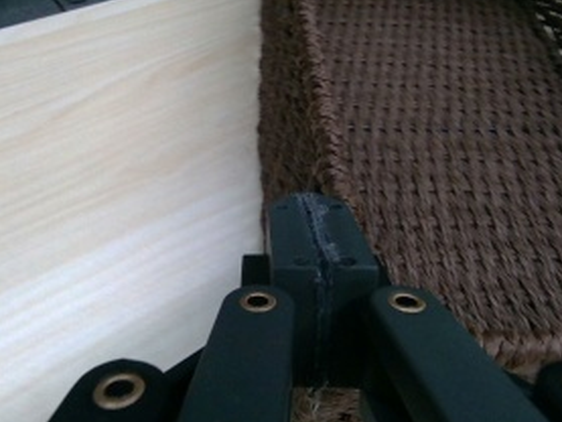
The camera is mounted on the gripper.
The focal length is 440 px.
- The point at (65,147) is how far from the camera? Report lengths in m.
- 0.275 m.
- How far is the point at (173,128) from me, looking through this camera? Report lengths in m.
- 0.291 m.
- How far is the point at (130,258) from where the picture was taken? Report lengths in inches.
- 9.3 in.
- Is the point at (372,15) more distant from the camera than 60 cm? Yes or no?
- No.
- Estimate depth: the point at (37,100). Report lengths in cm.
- 29.5 cm.
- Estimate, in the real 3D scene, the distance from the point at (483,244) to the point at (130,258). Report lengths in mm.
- 194 mm.
